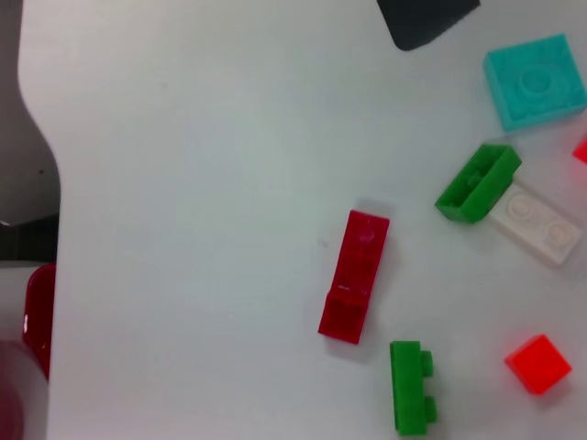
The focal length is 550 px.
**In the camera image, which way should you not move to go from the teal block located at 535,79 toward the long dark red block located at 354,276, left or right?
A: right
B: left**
A

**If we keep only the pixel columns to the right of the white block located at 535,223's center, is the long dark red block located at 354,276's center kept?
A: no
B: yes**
A

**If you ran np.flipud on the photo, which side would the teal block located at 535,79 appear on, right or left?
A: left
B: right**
B

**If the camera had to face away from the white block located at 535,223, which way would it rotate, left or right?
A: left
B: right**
A

